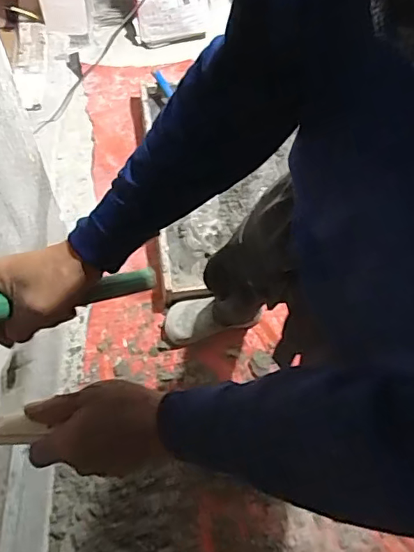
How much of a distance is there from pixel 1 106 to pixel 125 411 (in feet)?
1.922

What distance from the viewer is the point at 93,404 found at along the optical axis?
1.512ft

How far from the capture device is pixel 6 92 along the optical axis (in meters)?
0.798

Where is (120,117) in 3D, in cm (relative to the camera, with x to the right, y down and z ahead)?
(-30.8, -57.5, 169.6)

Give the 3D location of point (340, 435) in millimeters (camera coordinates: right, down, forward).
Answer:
(94, 107, 397)

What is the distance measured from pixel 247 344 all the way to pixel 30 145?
78.0 centimetres

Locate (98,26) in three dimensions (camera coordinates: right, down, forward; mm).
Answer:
(-430, -997, 1815)

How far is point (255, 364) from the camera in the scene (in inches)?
55.12

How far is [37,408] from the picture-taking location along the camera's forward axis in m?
0.463

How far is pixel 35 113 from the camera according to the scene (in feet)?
5.244

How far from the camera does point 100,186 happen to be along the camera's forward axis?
1594 mm

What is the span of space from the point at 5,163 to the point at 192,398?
579 mm

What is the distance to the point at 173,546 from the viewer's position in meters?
1.264

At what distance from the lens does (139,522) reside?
1.269 meters

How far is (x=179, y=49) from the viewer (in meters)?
1.853
